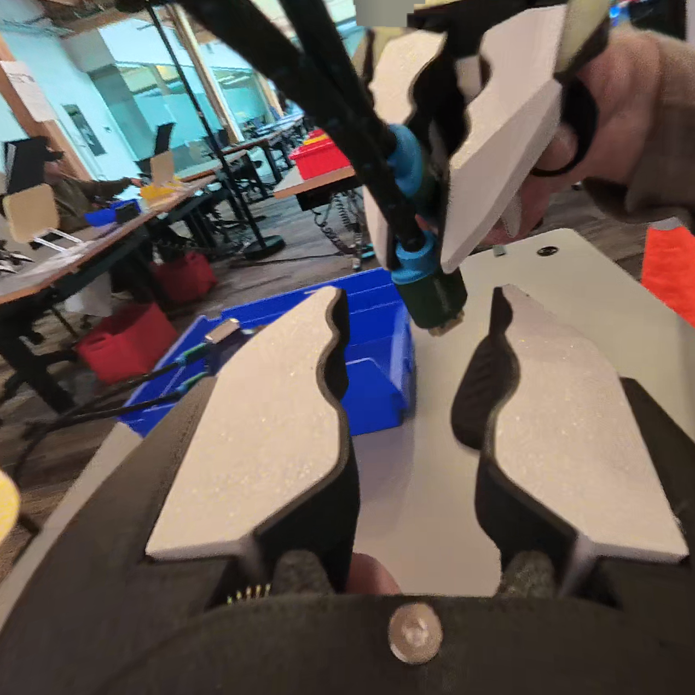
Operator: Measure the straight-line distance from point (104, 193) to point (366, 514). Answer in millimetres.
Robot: Estimated: 4033 mm.
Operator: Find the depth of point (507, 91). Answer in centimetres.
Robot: I'd say 11.7 cm.
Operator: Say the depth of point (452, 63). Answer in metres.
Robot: Approximately 0.146 m.
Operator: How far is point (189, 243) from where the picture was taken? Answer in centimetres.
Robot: Somewhere near 431.2 cm.
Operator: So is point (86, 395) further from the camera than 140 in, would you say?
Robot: No.
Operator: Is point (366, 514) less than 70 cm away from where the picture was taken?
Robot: Yes.
